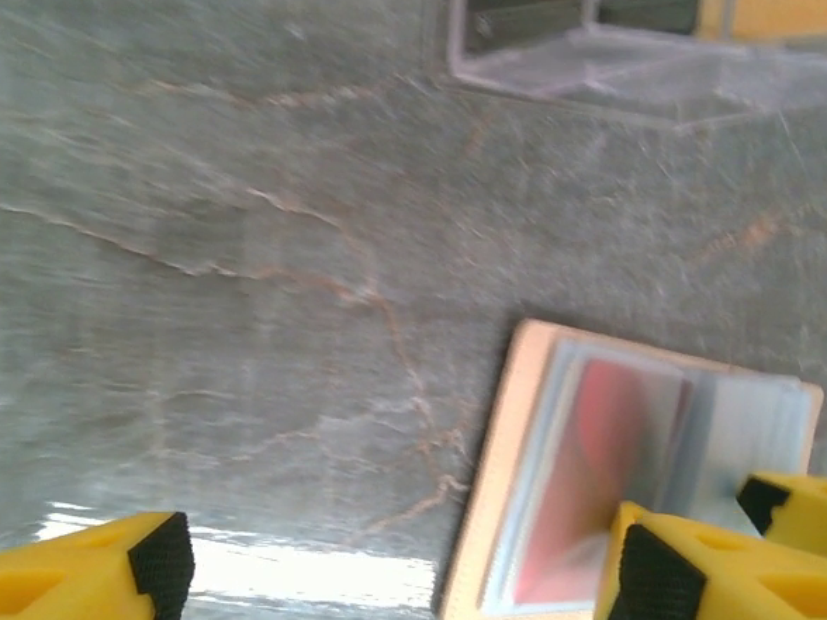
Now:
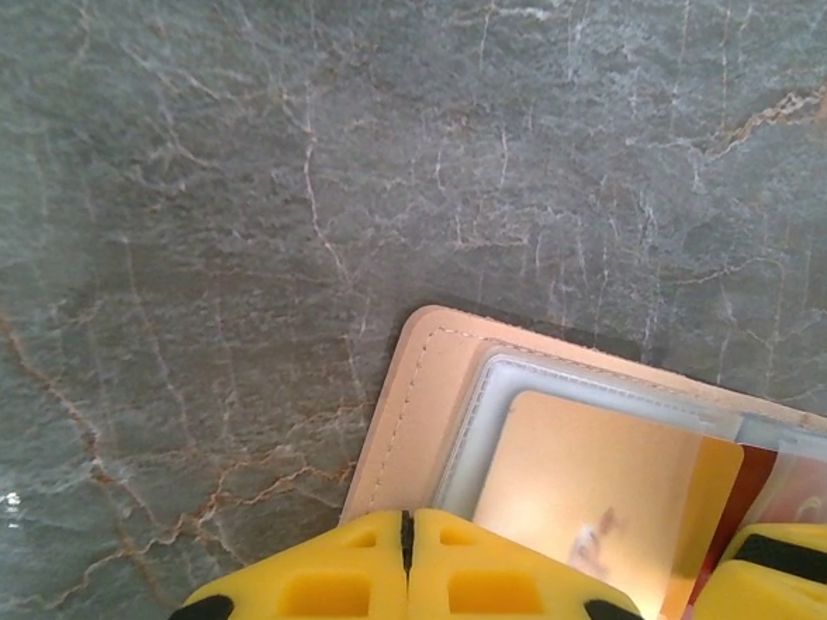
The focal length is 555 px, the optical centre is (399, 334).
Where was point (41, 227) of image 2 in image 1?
[415, 290]
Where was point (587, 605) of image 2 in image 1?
on the gripper
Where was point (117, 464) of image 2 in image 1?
[425, 399]
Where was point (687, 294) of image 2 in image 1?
[679, 333]
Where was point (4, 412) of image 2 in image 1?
[389, 370]
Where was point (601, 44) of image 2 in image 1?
[637, 213]
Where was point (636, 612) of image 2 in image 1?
on the gripper
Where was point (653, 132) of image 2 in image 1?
[661, 252]
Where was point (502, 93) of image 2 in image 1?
[595, 235]
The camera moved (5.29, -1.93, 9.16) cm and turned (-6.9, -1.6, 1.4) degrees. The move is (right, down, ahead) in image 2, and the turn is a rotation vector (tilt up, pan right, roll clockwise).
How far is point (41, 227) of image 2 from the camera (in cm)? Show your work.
In image 1: (415, 290)
Lens distortion: small
Without the rotation = (415, 290) rotated by (6.9, 1.6, -1.4) degrees = (429, 221)
Disparity in x = 429 - 41 = 388 px
Pixels from centre = 429 - 399 = 30 px
Depth = (focal length * move right - pixels from centre * move ahead) / disparity = (555 * 5.29 - 30 * 9.16) / 388 = (2935.95 - 274.8) / 388 = 2661.15 / 388 = 6.9 cm
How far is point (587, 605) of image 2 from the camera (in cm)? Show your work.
In image 1: it moves with the camera, so can't triangulate
Depth: about 6.2 cm
